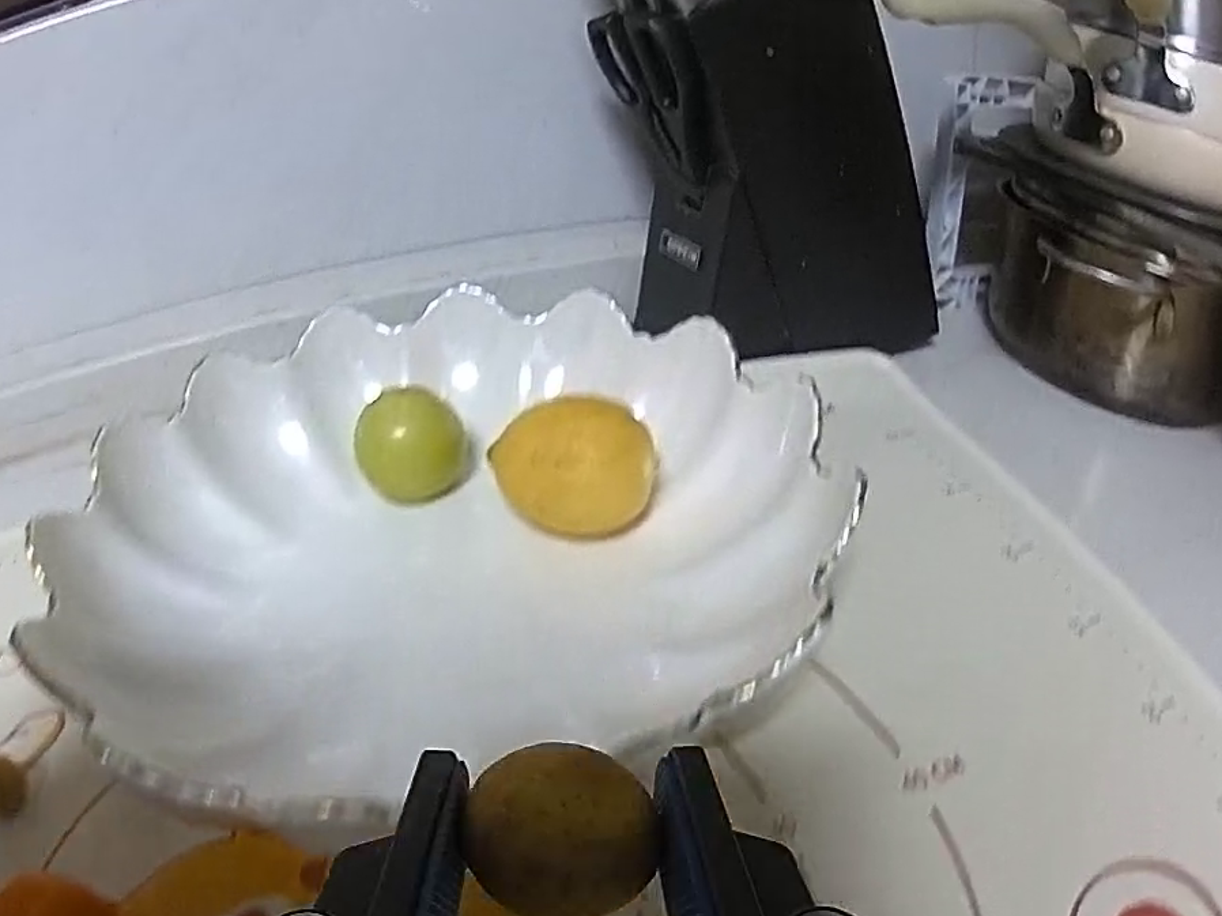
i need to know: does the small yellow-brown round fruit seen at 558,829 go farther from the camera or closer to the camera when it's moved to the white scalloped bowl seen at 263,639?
Farther
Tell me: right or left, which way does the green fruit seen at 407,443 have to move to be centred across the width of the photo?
Right
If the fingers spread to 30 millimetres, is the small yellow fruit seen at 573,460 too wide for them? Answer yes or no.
Yes
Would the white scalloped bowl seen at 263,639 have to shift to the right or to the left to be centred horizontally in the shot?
Right
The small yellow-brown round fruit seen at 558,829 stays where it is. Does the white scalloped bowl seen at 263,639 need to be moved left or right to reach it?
Right
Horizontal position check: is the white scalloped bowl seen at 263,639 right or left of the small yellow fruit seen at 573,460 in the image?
Left
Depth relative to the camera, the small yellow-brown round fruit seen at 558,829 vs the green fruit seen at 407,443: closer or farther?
Closer
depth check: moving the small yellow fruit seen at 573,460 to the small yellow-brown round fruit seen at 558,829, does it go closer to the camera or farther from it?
Closer
